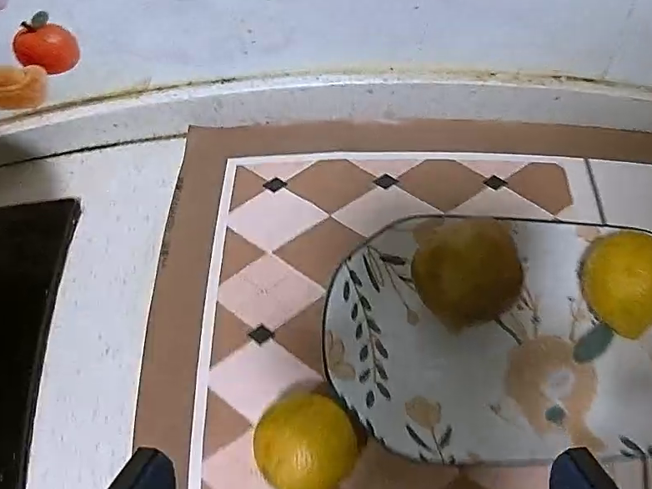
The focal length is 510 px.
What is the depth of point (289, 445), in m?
0.254
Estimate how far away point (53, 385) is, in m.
0.324
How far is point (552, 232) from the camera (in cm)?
32.8
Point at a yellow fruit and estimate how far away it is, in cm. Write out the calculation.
Location: (304, 446)
Opposite edges: (264, 478), (347, 411)
Size in pixels = √((347 − 264)² + (478 − 411)²) = 107 px
Actual size ≈ 5.7 cm
Distance = focal length × actual size ÷ size in pixels = 510 × 5.7 ÷ 107 = 27.2 cm
